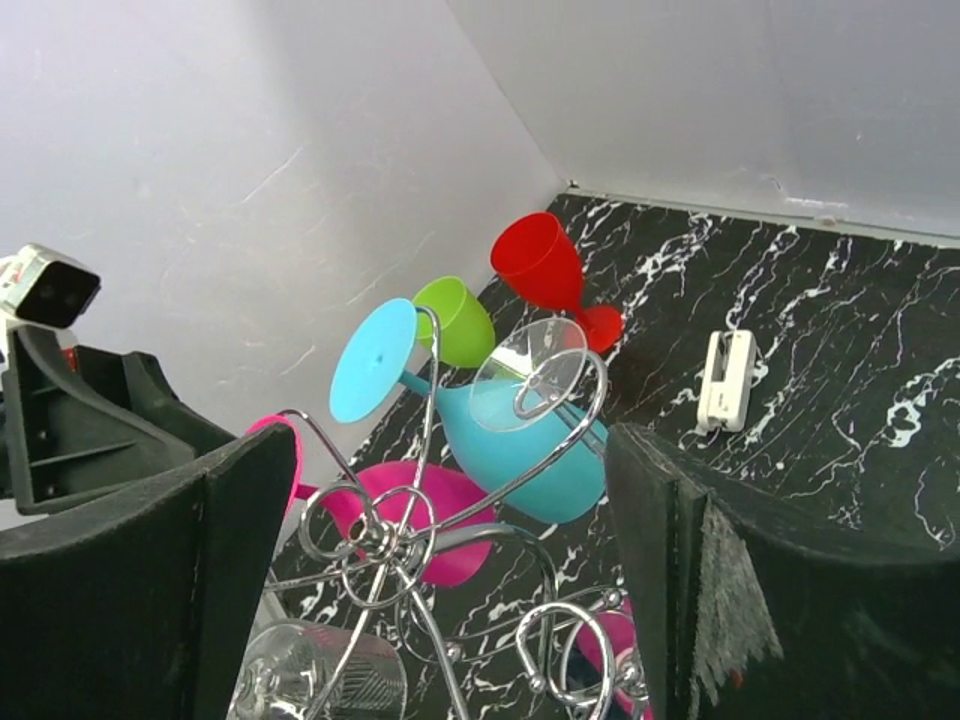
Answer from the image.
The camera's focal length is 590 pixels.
1. If you stretched a string from the small white plastic clip at [728, 380] straight to the lime-green plastic cup at [458, 315], how long would it be (millimetres)? Roughly is fine.
269 mm
2. what is distance of the lime-green plastic cup at [458, 315] to the camera
Answer in millimetres. Roughly is fine.
609 mm
3. Could you tell me the width of the small white plastic clip at [728, 380] (millimetres)? Roughly is fine.
42 mm
4. Please tell me the depth of the small white plastic clip at [728, 380] as seen from the camera. Answer in millimetres. Roughly is fine.
548 mm
